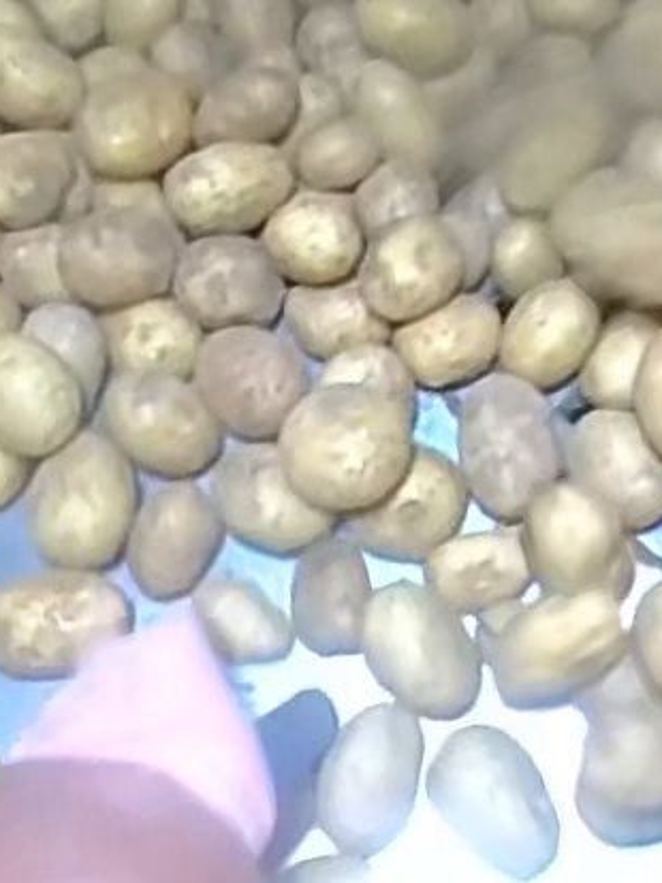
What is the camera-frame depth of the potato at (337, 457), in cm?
50.3
